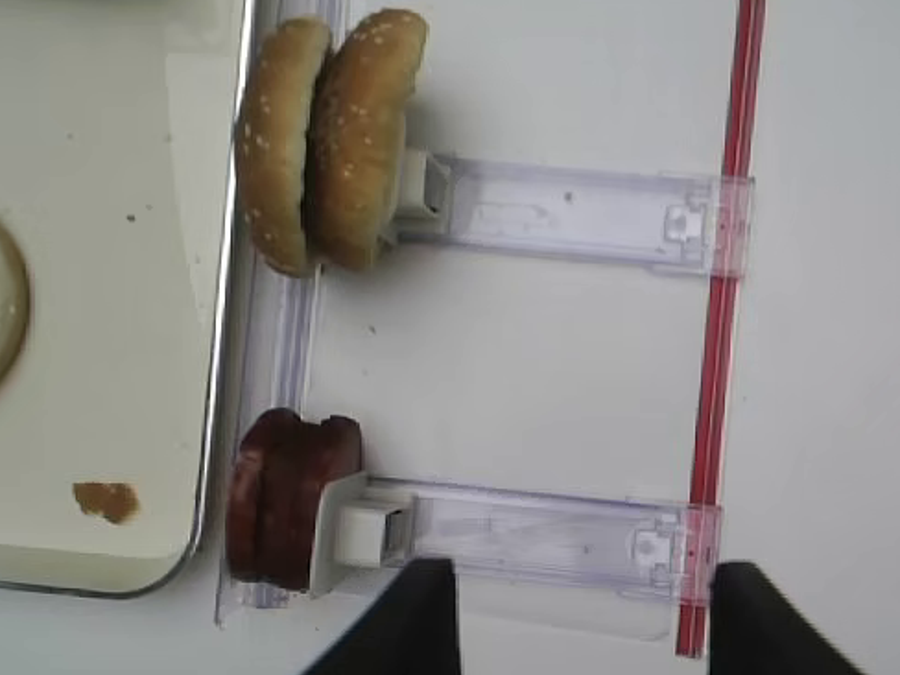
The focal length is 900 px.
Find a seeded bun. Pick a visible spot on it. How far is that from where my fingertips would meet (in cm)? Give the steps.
Where the fingertips would meet: at (584, 632), depth ≈ 11.9 cm
Seeded bun: at (279, 89), depth ≈ 26.0 cm
Ahead = object depth − fingertip depth = 26.0 − 11.9 = 14.1 cm
Right of the fingertips ≈ -8.8 cm
Down from the fingertips ≈ -11.7 cm
Distance = √(ahead² + right² + down²) = √(14.1² + (-8.8)² + (-11.7)²) = 20.3 cm
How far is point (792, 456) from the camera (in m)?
0.346
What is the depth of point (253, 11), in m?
0.350
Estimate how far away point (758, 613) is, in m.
0.100
